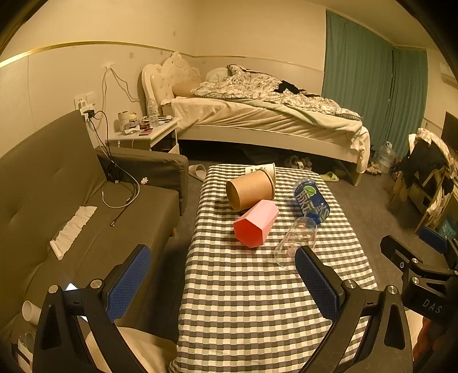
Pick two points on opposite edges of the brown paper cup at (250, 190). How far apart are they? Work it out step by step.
Real size ≈ 11.1 cm
Edge pixels: (228, 198), (273, 182)
Size in pixels = √((273 - 228)² + (198 - 182)²) = 48 px
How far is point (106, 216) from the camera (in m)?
0.636
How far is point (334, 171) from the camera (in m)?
1.548
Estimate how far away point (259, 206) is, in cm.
34.7
